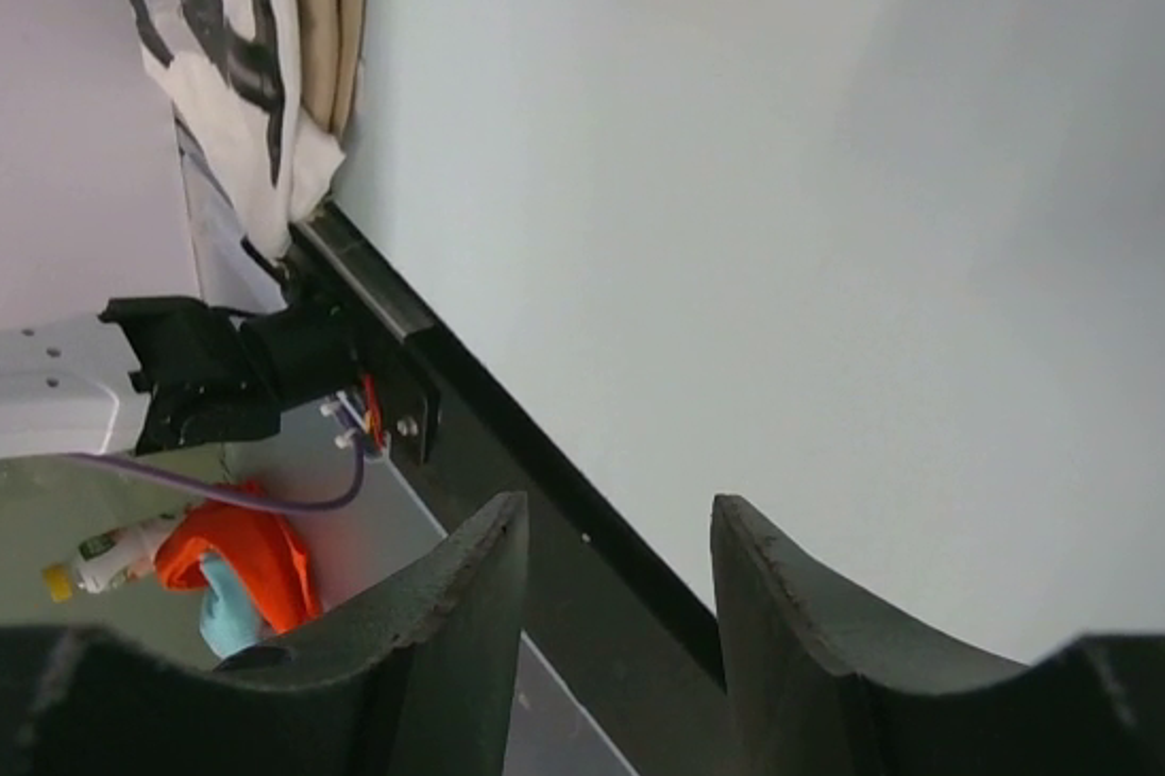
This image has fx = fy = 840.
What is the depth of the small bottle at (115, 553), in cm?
90.3
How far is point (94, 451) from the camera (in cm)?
45.4
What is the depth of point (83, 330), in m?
0.43
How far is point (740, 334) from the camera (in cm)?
28.3
